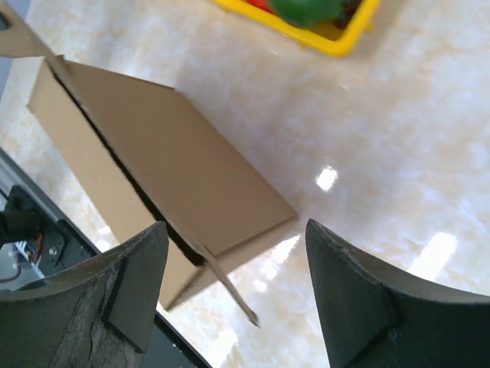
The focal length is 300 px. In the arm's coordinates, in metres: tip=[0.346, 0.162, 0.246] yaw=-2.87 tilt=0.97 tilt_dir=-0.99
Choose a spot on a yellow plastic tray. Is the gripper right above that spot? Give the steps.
Yellow plastic tray: pixel (334, 45)
Spot straight below the gripper: (320, 209)
Error right in the image ≈ 0.028 m
Error up in the image ≈ 0.163 m
Image right, in the arm's axes = (cos(yaw), sin(yaw)) = (cos(-2.87), sin(-2.87)) = (-0.963, -0.268)
Image up, in the arm's axes = (-sin(yaw), cos(yaw)) = (0.268, -0.963)
Move = error right × image right + error up × image up = 0.028 × (-0.963, -0.268) + 0.163 × (0.268, -0.963) = (0.017, -0.164) m
Goal = tip + move = (0.346, 0.162) + (0.017, -0.164) = (0.363, -0.002) m
Distance to move = √(0.017² + (-0.164)²) = 0.165 m
Lined up (within 0.02 m)? 0.165 ≥ 0.02, so no
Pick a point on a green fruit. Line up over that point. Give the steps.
Green fruit: pixel (300, 13)
Spot straight below the gripper: (320, 209)
Error right in the image ≈ 0.001 m
Error up in the image ≈ 0.183 m
Image right, in the arm's axes = (cos(yaw), sin(yaw)) = (cos(-2.87), sin(-2.87)) = (-0.963, -0.268)
Image up, in the arm's axes = (-sin(yaw), cos(yaw)) = (0.268, -0.963)
Move = error right × image right + error up × image up = 0.001 × (-0.963, -0.268) + 0.183 × (0.268, -0.963) = (0.048, -0.176) m
Goal = tip + move = (0.346, 0.162) + (0.048, -0.176) = (0.394, -0.014) m
Distance to move = √(0.048² + (-0.176)²) = 0.182 m
Lined up before the move (within 0.02 m)? 0.182 ≥ 0.02, so no
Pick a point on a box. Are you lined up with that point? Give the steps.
Box: pixel (145, 155)
Spot straight below the gripper: (320, 209)
Error right in the image ≈ -0.121 m
Error up in the image ≈ 0.051 m
Image right, in the arm's axes = (cos(yaw), sin(yaw)) = (cos(-2.87), sin(-2.87)) = (-0.963, -0.268)
Image up, in the arm's axes = (-sin(yaw), cos(yaw)) = (0.268, -0.963)
Move = error right × image right + error up × image up = -0.121 × (-0.963, -0.268) + 0.051 × (0.268, -0.963) = (0.130, -0.017) m
Goal = tip + move = (0.346, 0.162) + (0.130, -0.017) = (0.476, 0.145) m
Distance to move = √(0.130² + (-0.017)²) = 0.131 m
Lined up (within 0.02 m)? 0.131 ≥ 0.02, so no
